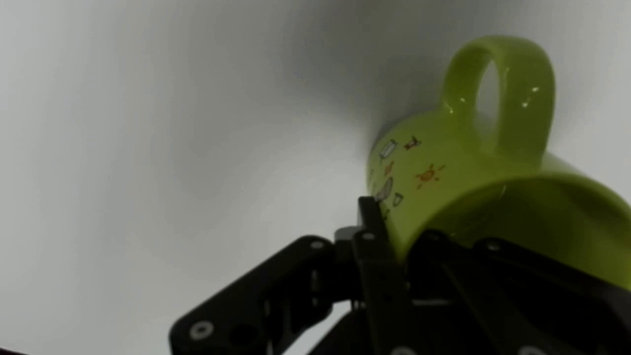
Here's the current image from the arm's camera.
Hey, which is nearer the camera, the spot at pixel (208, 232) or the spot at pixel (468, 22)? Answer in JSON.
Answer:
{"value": "spot at pixel (468, 22)"}
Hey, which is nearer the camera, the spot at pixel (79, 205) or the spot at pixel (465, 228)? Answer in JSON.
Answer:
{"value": "spot at pixel (465, 228)"}
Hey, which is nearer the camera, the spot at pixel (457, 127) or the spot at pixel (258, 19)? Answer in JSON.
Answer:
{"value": "spot at pixel (457, 127)"}
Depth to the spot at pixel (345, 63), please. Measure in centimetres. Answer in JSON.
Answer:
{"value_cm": 19.3}
